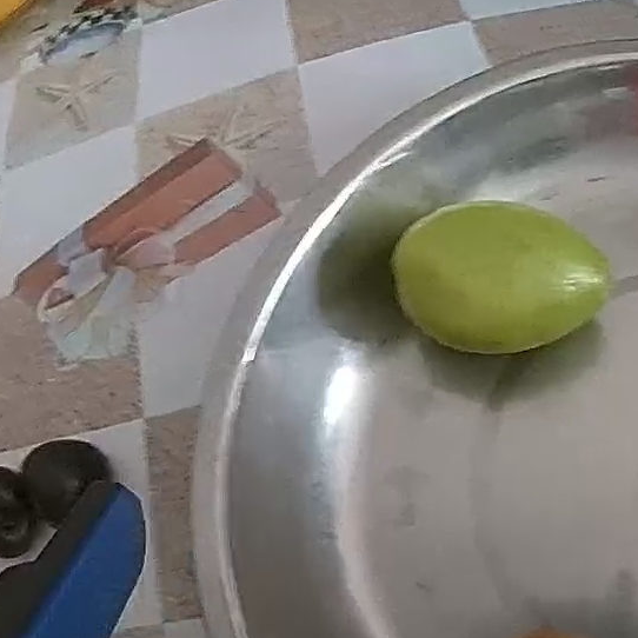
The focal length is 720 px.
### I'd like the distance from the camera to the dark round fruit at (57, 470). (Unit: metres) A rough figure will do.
0.18 metres

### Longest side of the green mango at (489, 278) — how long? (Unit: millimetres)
53 millimetres

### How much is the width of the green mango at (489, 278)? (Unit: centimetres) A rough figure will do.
4 centimetres

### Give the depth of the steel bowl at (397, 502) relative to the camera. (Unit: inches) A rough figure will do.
7 inches

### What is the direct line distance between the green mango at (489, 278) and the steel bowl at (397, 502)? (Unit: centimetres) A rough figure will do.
6 centimetres

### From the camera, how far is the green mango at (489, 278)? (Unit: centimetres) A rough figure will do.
17 centimetres

